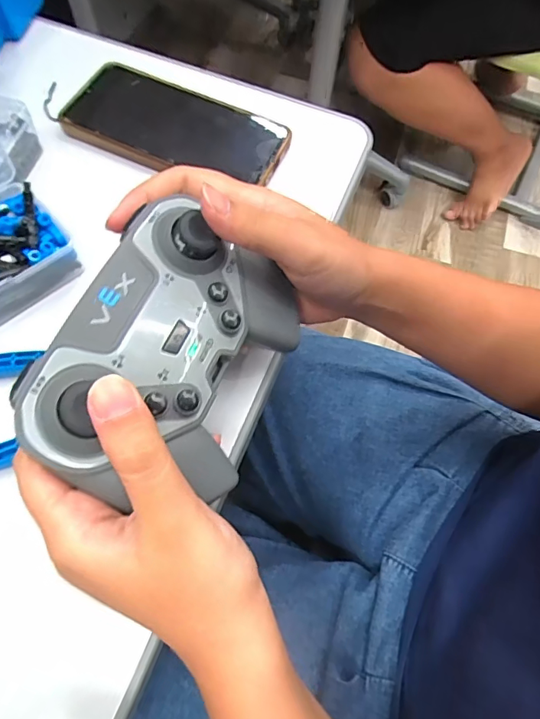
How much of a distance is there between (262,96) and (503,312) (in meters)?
0.253

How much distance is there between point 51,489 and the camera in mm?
182

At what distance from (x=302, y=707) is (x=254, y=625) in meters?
0.045

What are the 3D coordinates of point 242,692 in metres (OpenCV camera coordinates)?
(-0.010, 0.127, 0.177)

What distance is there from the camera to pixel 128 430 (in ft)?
0.509

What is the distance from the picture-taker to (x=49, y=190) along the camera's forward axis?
1.169 feet

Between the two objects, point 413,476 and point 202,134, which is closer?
point 202,134

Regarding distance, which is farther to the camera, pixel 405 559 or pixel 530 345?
pixel 405 559

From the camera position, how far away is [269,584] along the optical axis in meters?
0.390

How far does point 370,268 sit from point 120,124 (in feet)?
0.697

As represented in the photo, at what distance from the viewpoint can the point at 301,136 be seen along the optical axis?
1.296 ft

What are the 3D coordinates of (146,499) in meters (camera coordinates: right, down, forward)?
(-0.043, 0.048, 0.160)

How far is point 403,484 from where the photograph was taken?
1.336 ft

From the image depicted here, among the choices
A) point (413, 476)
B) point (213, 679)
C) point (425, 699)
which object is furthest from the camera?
point (413, 476)

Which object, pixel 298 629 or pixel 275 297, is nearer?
pixel 275 297

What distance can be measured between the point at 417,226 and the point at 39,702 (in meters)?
1.152

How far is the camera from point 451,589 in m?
0.300

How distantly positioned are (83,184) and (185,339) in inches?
8.53

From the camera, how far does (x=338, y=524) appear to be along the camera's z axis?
0.438 meters

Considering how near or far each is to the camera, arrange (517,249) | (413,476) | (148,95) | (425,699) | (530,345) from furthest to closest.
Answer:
(517,249)
(413,476)
(148,95)
(530,345)
(425,699)

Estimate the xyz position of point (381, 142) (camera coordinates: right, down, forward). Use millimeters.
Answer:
(307, -595, 1271)

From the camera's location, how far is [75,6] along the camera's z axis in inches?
32.95

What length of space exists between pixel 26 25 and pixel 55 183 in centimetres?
14.3
